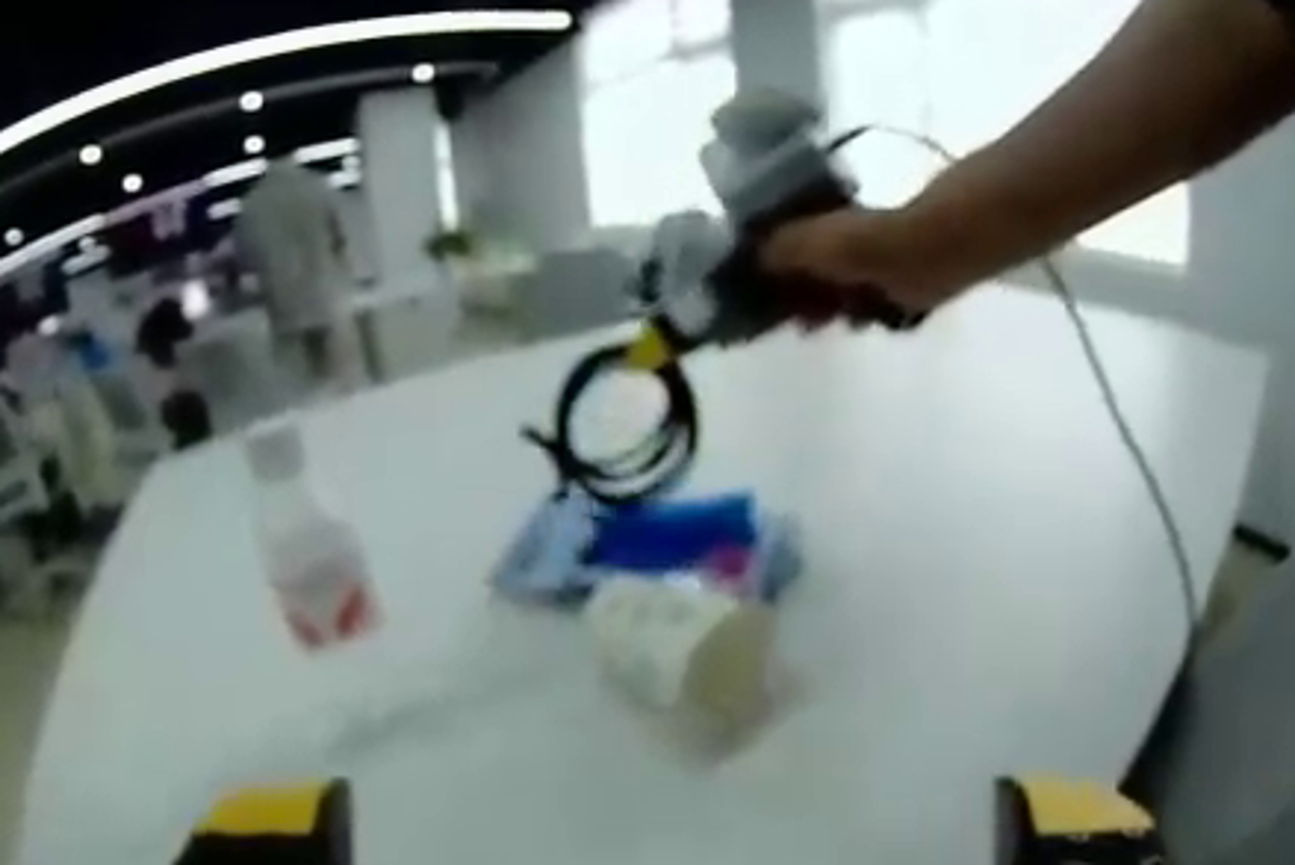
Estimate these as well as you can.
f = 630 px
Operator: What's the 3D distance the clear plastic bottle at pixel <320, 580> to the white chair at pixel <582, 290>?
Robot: 152.5 centimetres
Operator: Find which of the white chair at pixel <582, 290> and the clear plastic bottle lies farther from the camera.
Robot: The white chair
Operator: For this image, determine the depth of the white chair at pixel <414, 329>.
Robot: 303.0 centimetres
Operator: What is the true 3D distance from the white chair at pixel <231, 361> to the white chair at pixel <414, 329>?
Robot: 143.9 centimetres
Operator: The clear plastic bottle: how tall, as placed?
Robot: 16.4 centimetres
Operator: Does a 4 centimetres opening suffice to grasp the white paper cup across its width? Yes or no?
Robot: No
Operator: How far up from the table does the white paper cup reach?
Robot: 6.1 centimetres
